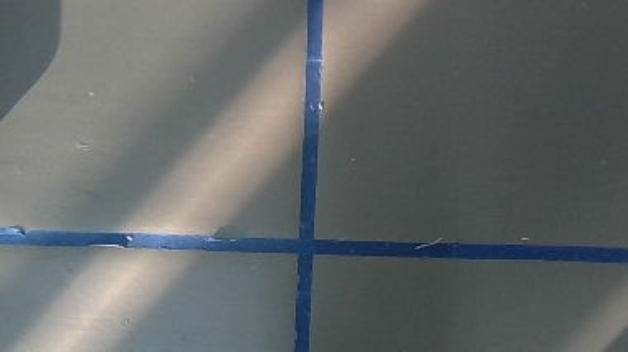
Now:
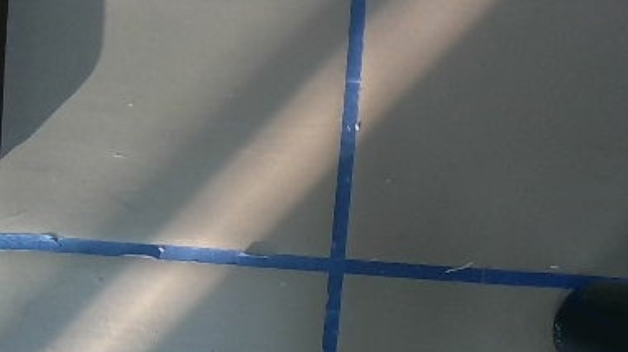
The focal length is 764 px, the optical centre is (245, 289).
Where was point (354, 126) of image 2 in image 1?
[317, 105]
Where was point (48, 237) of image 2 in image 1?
[15, 230]
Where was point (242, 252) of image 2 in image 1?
[210, 237]
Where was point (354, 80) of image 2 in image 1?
[315, 58]
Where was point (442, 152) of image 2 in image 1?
[406, 128]
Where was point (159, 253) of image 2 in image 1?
[126, 242]
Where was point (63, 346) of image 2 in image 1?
[35, 338]
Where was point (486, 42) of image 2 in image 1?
[447, 14]
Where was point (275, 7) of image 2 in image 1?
out of view
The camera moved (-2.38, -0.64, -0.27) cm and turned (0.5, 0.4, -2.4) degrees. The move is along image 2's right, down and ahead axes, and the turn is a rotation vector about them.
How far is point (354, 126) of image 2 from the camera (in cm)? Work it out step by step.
Same point in image 1: (317, 105)
Lens distortion: small
Corrected for the turn = (317, 105) rotated by (-0.5, -0.4, 2.4) degrees = (319, 115)
Shift in x = 319 - 354 = -35 px
Pixels from centre = 319 - 245 = 74 px
Depth = (focal length · move right - pixels from centre · move ahead) / shift = (764 · (-2.38) - 74 · (-0.27)) / (-35) = (-1818.32 - (-19.98)) / (-35) = -1798.34 / (-35) = 51.4 cm
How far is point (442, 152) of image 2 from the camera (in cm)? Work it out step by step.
Same point in image 1: (406, 128)
Lens distortion: small
Corrected for the turn = (406, 128) rotated by (-0.5, -0.4, 2.4) degrees = (407, 142)
Shift in x = 407 - 442 = -35 px
Pixels from centre = 407 - 245 = 162 px
Depth = (focal length · move right - pixels from centre · move ahead) / shift = (764 · (-2.38) - 162 · (-0.27)) / (-35) = (-1818.32 - (-43.74)) / (-35) = -1774.58 / (-35) = 50.7 cm
